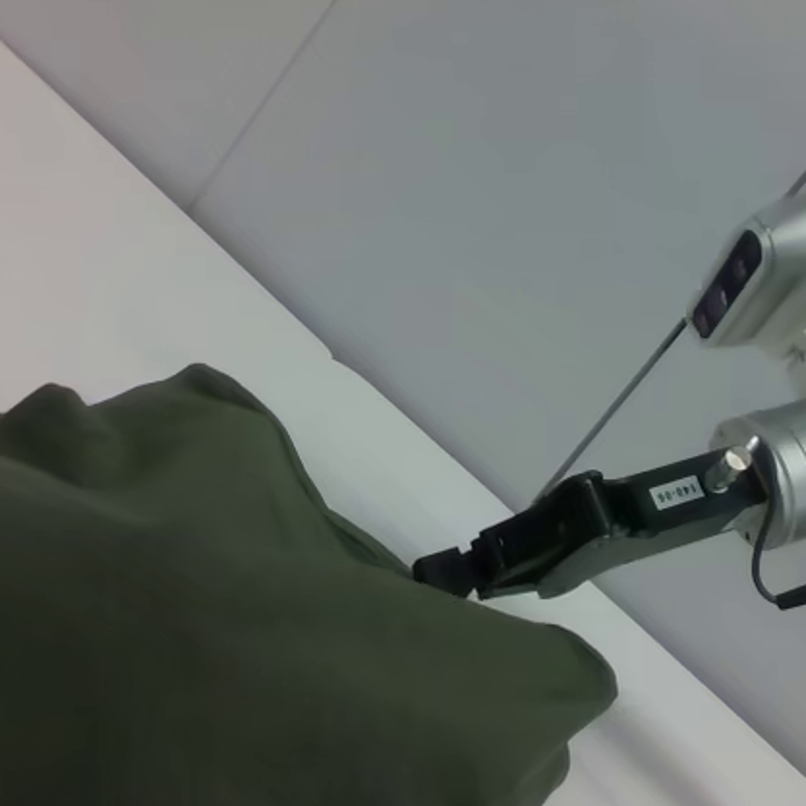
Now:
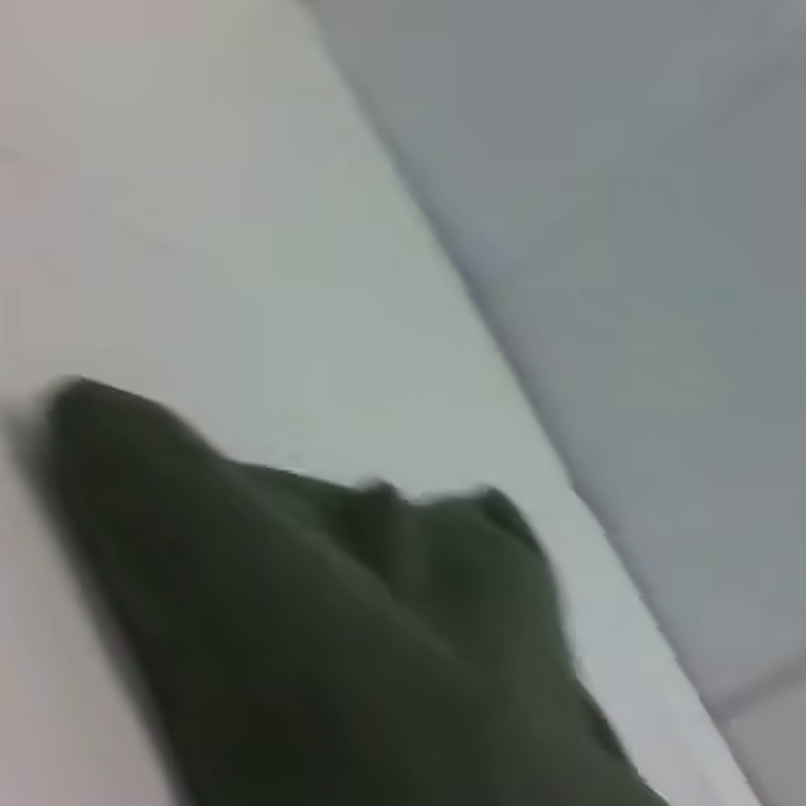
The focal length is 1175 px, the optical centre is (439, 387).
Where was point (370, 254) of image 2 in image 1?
[43, 193]
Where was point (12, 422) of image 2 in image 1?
out of view
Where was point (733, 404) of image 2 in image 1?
[460, 230]
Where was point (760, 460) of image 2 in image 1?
[500, 273]
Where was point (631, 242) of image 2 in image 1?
[316, 106]
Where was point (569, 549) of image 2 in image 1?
[343, 415]
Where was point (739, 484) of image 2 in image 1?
[488, 302]
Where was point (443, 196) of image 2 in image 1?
[120, 119]
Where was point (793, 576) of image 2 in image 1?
[562, 369]
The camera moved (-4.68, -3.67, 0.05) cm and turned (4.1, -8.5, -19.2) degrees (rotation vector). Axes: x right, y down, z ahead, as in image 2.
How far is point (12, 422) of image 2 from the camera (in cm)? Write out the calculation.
In image 1: out of view, so can't triangulate
Estimated depth ≈ 31.9 cm
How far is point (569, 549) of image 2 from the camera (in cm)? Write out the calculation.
In image 1: (343, 415)
Lens distortion: small
Corrected for the turn = (343, 415) rotated by (-4.1, 8.5, 19.2) degrees = (497, 494)
Shift in x = 497 - 569 = -72 px
Pixels from centre = 497 - 439 = 58 px
Depth = (focal length · move right - pixels from centre · move ahead) / shift = (1175 · (-4.68) - 58 · 0.05) / (-72) = (-5499 - 2.9) / (-72) = -5501.9 / (-72) = 76.4 cm
